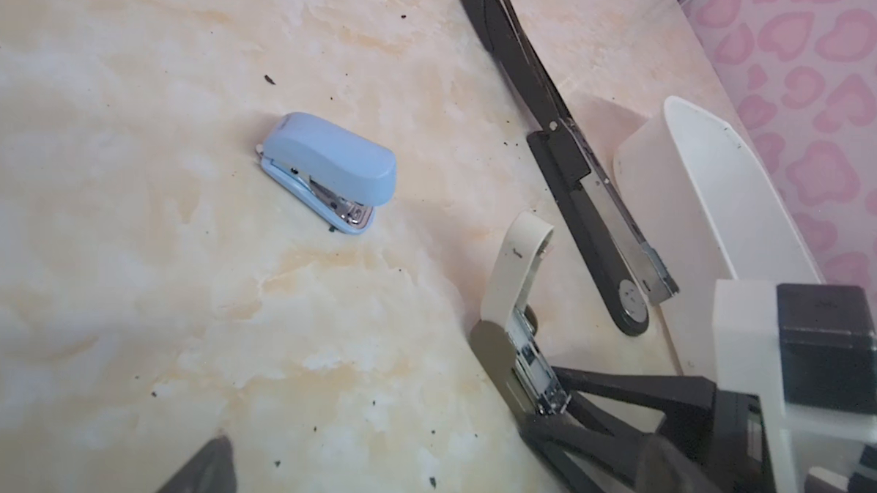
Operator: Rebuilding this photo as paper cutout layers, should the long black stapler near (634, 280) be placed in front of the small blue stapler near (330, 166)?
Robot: No
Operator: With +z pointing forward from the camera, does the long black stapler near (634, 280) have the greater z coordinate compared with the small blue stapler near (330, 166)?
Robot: Yes
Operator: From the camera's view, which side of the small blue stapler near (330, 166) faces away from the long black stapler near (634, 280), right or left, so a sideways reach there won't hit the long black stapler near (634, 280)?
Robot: Left
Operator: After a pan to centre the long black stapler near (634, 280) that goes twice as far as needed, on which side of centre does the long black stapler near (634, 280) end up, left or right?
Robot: Left
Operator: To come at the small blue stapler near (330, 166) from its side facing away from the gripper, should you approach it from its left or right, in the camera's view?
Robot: Left
